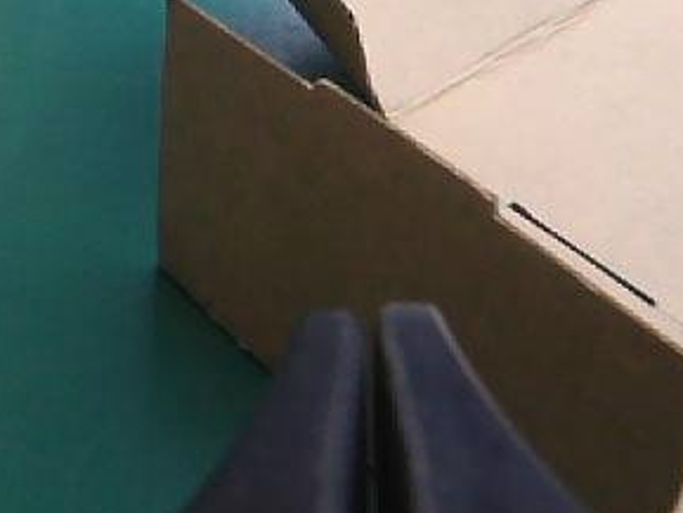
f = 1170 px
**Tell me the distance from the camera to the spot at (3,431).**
13.4 inches

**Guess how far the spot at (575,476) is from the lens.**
10.6 inches

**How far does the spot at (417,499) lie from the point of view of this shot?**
3.4 inches

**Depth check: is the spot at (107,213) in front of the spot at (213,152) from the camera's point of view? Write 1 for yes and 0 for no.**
0

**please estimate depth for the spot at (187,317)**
14.6 inches

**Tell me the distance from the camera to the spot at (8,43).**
18.4 inches

